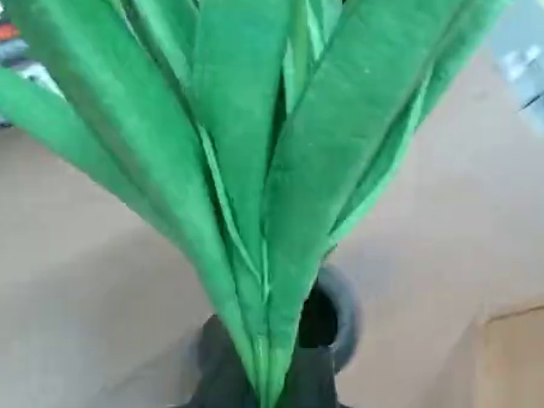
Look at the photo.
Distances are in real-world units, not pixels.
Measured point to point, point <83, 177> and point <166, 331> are 19.5 centimetres apart.
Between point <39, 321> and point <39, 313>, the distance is 0.7 centimetres.
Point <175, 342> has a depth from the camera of 48.6 centimetres.
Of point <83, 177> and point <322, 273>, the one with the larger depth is point <83, 177>.
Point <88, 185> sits 52.5 centimetres from the camera.
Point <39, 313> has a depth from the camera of 45.8 centimetres.
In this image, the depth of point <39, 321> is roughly 45.6 centimetres.
